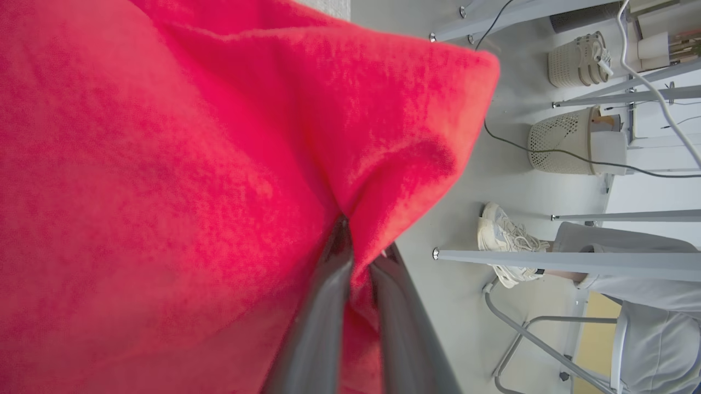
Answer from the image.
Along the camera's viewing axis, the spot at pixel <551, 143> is 126 centimeters out.
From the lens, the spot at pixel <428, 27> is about 89 centimeters away.
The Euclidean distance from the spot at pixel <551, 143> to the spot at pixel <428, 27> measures 85 centimeters.
